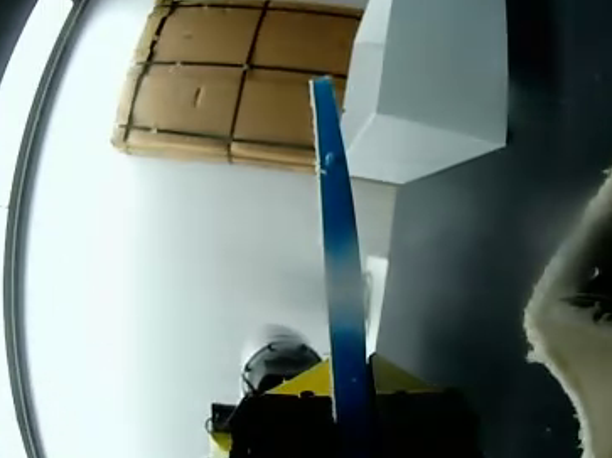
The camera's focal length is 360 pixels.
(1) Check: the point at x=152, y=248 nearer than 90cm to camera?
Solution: No
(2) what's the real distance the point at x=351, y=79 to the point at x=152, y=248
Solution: 126.0cm
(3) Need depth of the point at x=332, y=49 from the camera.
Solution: 144.9cm
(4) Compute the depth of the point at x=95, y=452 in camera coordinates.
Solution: 152.3cm
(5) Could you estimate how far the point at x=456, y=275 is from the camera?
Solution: 39.7cm
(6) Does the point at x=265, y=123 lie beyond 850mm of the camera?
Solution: Yes
